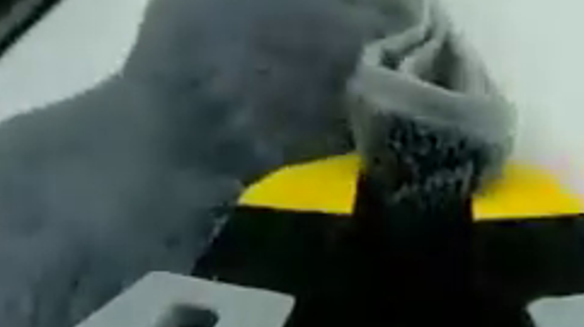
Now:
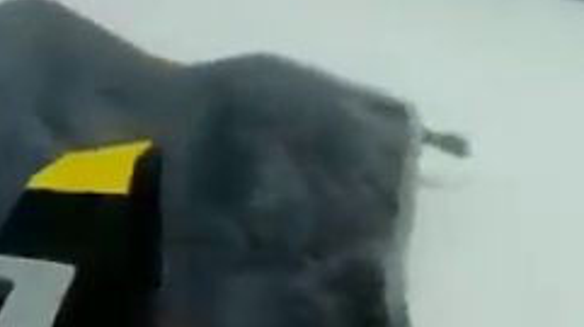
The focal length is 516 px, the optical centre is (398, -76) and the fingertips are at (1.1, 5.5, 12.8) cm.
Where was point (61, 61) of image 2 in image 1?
[22, 159]
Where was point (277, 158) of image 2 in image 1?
[242, 53]
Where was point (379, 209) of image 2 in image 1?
[380, 19]
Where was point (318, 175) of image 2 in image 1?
[293, 26]
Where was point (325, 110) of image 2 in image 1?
out of view
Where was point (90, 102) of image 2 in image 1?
[55, 172]
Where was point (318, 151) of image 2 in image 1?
[278, 5]
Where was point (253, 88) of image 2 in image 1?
[182, 9]
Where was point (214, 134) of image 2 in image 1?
[174, 87]
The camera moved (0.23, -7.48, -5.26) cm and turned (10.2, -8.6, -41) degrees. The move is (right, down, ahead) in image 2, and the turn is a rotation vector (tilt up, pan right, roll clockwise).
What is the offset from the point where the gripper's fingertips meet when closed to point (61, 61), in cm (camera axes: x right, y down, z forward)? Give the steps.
In image 1: (22, 159)
Lens distortion: too large to triangulate
Estimated depth ≈ 25.3 cm
Right of the camera ≈ -20.2 cm
Down from the camera ≈ 8.2 cm
Offset = (right, down, depth) − fingertips = (-20.2, 8.2, 25.3) − (1.1, 5.5, 12.8) = (-21.3, 2.7, 12.5) cm
Would closing now pinch that exact spot? no
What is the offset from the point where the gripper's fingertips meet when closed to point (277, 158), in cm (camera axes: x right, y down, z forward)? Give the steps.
In image 1: (242, 53)
Lens distortion: too large to triangulate
Estimated depth ≈ 20.8 cm
Right of the camera ≈ -5.4 cm
Down from the camera ≈ 10.4 cm
Offset = (right, down, depth) − fingertips = (-5.4, 10.4, 20.8) − (1.1, 5.5, 12.8) = (-6.5, 4.9, 8.0) cm
Would closing now pinch that exact spot? no
